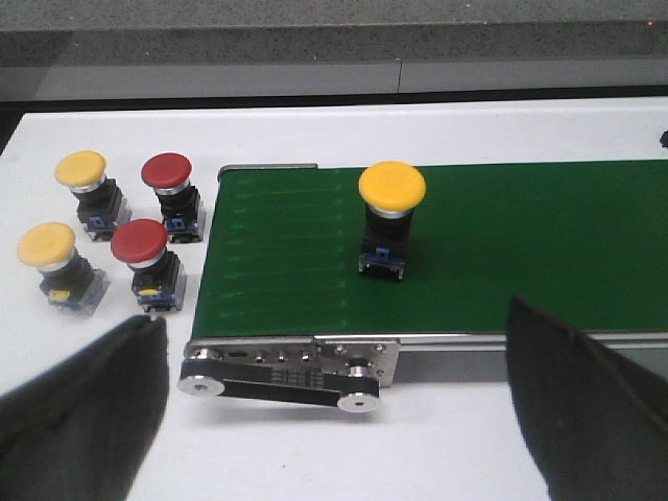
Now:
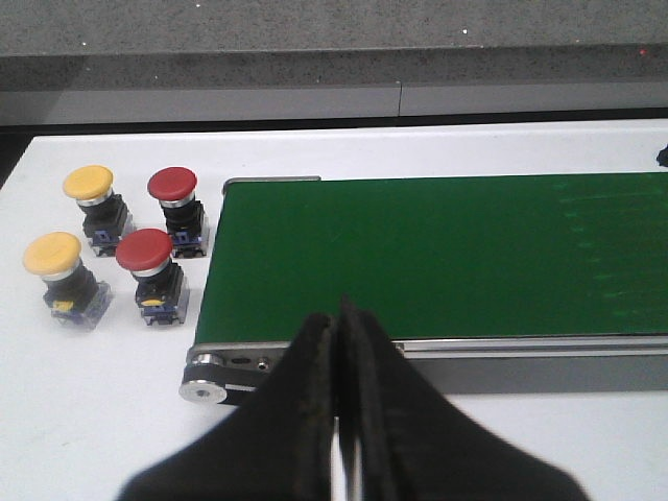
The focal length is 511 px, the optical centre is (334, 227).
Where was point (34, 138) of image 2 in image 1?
[25, 115]
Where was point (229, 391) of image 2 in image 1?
[226, 384]
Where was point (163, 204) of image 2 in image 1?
[157, 191]
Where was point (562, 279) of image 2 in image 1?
[559, 273]
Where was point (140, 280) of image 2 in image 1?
[136, 270]
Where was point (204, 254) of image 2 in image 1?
[200, 239]
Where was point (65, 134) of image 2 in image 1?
[56, 110]
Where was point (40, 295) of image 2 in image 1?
[36, 284]
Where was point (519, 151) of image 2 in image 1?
[520, 131]
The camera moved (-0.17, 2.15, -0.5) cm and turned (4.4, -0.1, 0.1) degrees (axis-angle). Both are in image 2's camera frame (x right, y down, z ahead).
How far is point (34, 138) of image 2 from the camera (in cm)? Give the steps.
Same point in image 1: (25, 115)
Lens distortion: small
Corrected for the turn = (25, 115) rotated by (-4.4, 0.1, -0.1) degrees = (30, 156)
Parallax in y = 156 - 138 = 18 px
Pixels from centre = 156 - 227 = -71 px
Depth = (focal length * move down - pixels from centre * move ahead) / parallax = (511 * 2.15 - (-71) * (-0.5)) / 18 = (1098.65 - 35.5) / 18 = 1063.15 / 18 = 59.1 cm
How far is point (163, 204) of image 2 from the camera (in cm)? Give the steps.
Same point in image 1: (157, 191)
Lens distortion: small
Corrected for the turn = (157, 191) rotated by (-4.4, 0.1, -0.1) degrees = (158, 231)
Parallax in y = 231 - 204 = 27 px
Pixels from centre = 231 - 227 = 4 px
Depth = (focal length * move down - pixels from centre * move ahead) / parallax = (511 * 2.15 - 4 * (-0.5)) / 27 = (1098.65 - (-2)) / 27 = 1100.65 / 27 = 40.8 cm
